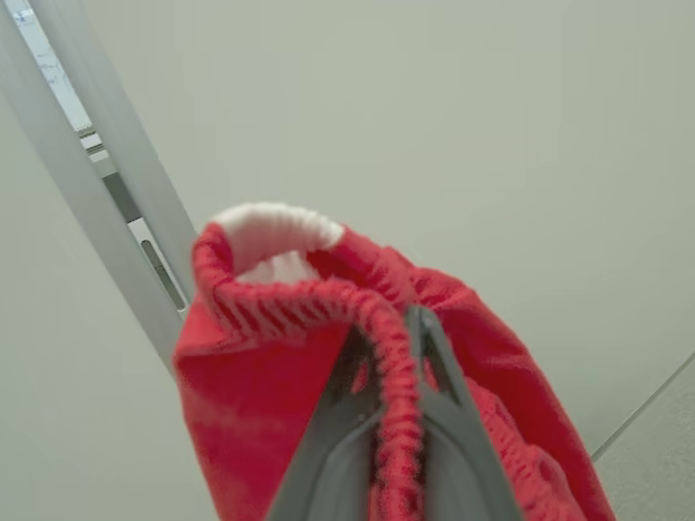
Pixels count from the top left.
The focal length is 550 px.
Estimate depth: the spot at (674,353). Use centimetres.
94.7 centimetres
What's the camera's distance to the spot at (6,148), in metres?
0.452 metres
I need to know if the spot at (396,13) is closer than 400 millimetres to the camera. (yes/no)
no
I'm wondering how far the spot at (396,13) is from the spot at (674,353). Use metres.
0.773 metres
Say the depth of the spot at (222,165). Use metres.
0.536 metres
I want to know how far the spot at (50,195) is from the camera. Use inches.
18.5 inches
